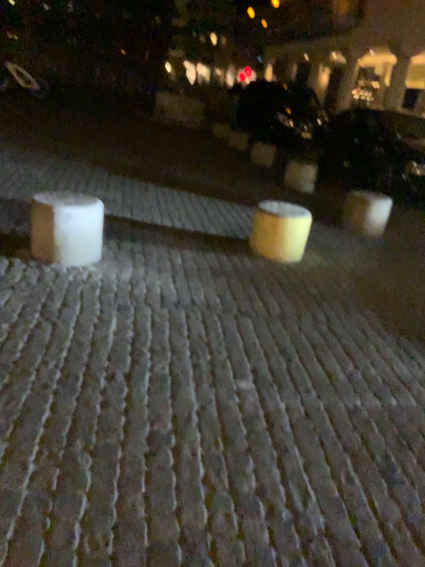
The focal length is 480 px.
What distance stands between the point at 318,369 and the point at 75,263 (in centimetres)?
185

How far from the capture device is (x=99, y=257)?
3613mm

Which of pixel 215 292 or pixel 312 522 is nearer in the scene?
pixel 312 522

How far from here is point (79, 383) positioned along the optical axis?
7.11 feet

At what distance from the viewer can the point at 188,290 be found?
340cm

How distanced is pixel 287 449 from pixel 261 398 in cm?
35

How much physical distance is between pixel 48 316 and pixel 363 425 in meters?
1.76

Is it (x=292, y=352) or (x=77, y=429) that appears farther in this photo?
(x=292, y=352)

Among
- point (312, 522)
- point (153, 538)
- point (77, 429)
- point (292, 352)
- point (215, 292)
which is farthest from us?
point (215, 292)

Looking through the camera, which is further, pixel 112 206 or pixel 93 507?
pixel 112 206

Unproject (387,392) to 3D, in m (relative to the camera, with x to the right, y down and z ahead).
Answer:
(0.92, 0.60, 2.50)

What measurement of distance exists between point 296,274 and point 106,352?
6.75 ft

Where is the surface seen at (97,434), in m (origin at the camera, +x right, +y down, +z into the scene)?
(-0.45, 0.62, 1.87)

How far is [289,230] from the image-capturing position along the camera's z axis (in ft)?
13.4

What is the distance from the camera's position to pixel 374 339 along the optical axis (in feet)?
10.2

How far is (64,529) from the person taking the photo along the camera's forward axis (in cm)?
147

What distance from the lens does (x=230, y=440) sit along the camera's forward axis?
1.96m

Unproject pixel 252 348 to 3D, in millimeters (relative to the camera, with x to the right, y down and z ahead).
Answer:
(234, 405, 2738)

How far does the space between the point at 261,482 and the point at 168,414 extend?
50 centimetres

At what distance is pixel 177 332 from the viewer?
2781 millimetres

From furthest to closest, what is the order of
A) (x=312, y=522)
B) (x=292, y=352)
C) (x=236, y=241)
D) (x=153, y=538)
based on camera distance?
(x=236, y=241), (x=292, y=352), (x=312, y=522), (x=153, y=538)

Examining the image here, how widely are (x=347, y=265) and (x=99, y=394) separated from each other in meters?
3.02

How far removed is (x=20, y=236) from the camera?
377 cm
